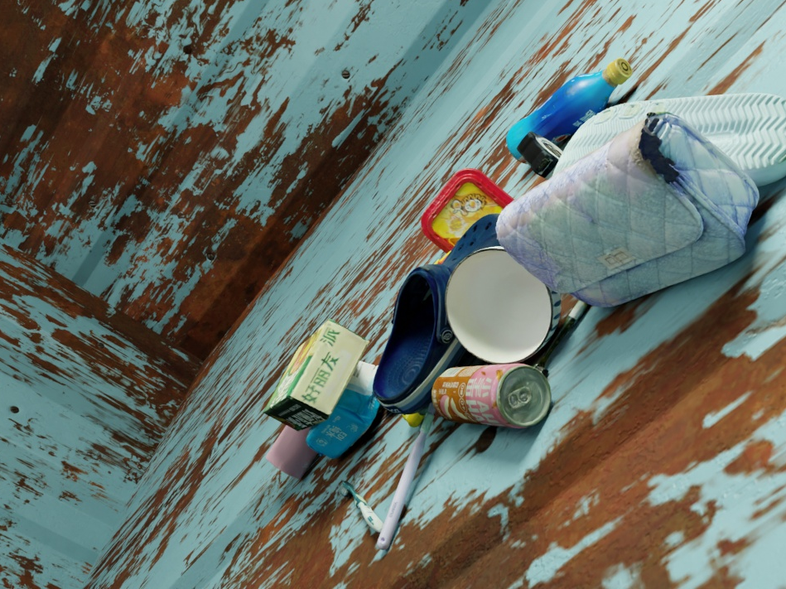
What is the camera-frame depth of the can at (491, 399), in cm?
73.3
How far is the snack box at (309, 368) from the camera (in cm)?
103.6
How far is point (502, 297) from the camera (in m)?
0.730
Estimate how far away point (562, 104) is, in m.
1.018
